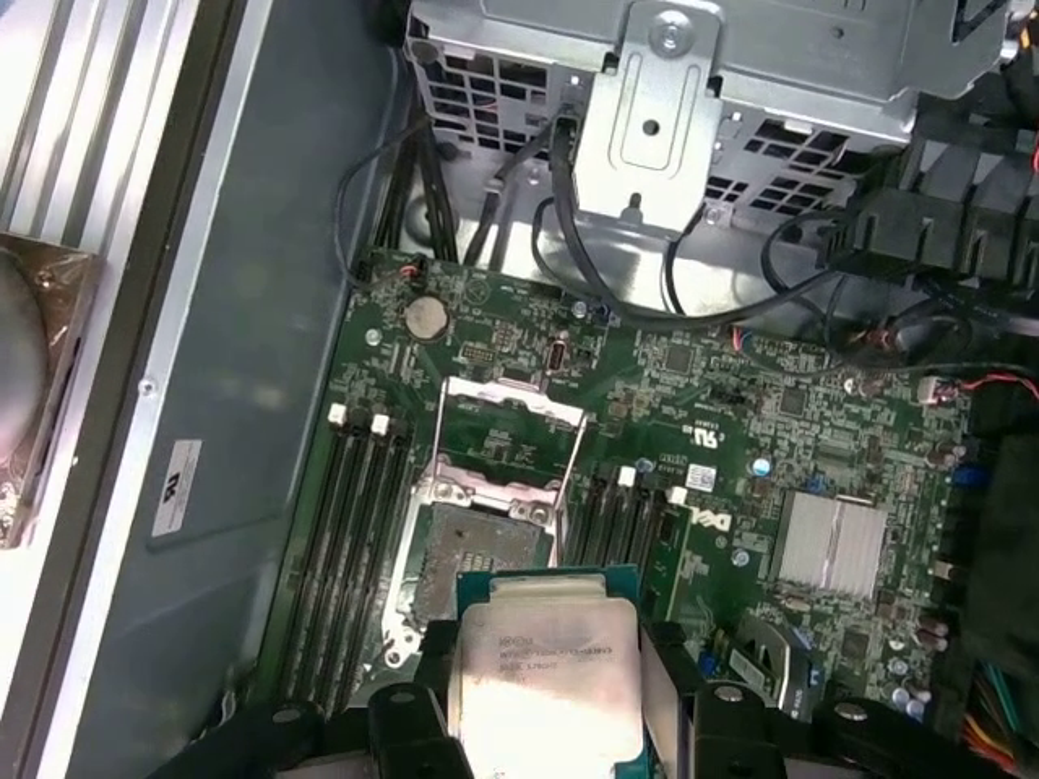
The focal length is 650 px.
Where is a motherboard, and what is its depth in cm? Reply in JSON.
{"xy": [504, 429], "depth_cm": 30.9}
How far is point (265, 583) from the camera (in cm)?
30.0
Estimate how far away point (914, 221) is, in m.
0.237
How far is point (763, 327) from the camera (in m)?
0.322
